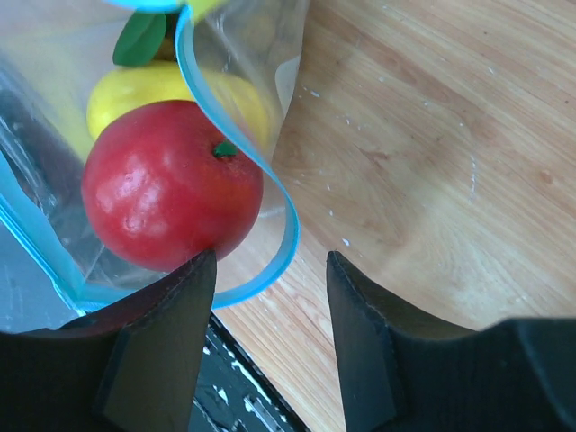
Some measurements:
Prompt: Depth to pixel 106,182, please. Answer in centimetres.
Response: 13.8 cm

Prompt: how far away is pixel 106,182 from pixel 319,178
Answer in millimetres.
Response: 183 mm

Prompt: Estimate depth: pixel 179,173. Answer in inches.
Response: 5.4 in

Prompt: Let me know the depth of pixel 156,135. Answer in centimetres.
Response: 13.8 cm

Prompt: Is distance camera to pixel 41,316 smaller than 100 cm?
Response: yes

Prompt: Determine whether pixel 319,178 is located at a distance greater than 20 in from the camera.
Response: no

